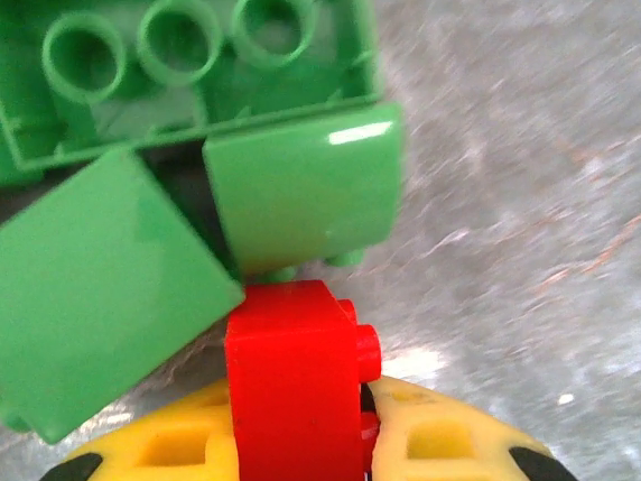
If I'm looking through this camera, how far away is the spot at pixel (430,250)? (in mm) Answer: Maybe 112 mm.
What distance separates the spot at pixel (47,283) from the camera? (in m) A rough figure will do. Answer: It's roughly 0.06 m from the lens.
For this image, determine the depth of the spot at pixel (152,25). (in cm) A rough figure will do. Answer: Close to 7 cm.
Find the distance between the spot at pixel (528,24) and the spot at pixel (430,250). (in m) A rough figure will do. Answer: The distance is about 0.06 m.
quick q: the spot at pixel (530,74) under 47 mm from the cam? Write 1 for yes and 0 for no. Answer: 0
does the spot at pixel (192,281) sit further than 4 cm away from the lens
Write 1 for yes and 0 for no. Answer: 1
